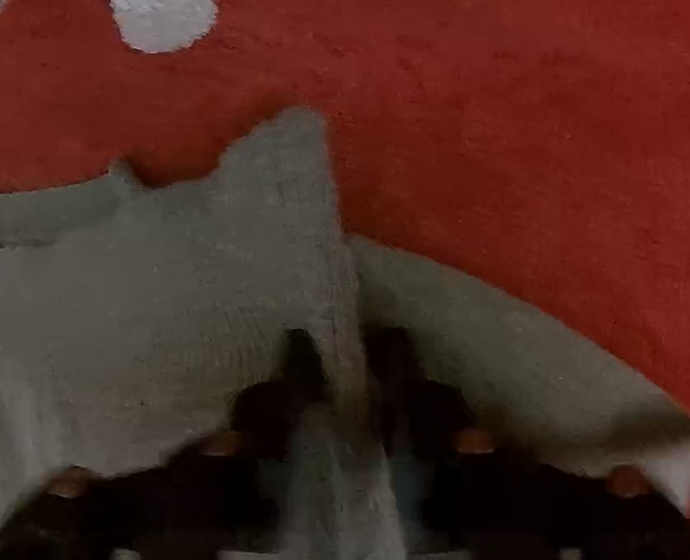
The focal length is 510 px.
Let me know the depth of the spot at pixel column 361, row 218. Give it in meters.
0.135m
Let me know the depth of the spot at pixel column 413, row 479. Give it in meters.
0.085m
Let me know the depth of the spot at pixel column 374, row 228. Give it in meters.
0.135m
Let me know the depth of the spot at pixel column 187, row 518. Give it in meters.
0.071m
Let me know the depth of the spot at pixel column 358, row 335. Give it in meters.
0.121m
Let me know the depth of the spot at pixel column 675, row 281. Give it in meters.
0.115m
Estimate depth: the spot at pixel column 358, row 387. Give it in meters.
0.116m
